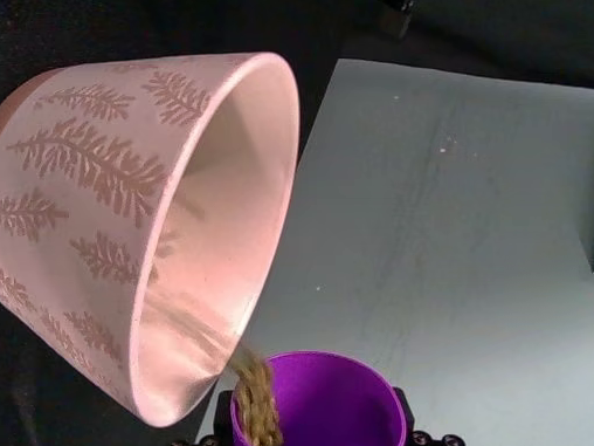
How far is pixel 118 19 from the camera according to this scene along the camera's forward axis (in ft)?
0.622

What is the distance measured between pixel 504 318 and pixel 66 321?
0.781 meters

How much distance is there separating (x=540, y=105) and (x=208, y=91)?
923mm

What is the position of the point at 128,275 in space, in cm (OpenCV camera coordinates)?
(-4.0, 1.3, 10.8)

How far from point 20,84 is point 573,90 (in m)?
0.982

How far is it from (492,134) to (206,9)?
0.748 meters

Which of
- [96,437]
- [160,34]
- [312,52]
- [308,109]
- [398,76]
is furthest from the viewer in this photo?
[398,76]

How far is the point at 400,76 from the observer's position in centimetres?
92.8

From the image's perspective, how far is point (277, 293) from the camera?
2.691 ft

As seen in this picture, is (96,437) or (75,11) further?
(96,437)

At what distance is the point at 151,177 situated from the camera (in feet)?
0.358

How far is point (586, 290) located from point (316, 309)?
1.480 ft

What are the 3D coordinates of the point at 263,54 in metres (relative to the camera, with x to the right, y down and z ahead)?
(-0.010, -0.051, 0.141)

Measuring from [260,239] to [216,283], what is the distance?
1.20 inches

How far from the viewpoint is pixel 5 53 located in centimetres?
14.3

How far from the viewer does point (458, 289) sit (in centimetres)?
79.4

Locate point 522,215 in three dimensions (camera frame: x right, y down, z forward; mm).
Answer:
(396, -12, 824)

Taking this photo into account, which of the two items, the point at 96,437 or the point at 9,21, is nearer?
the point at 9,21

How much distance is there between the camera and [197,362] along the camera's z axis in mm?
194

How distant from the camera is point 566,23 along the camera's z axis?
2.580 ft

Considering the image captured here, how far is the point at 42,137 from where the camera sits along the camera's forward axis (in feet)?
0.420

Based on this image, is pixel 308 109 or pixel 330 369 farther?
pixel 308 109

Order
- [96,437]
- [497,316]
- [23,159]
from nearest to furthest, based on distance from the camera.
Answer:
[23,159] → [96,437] → [497,316]
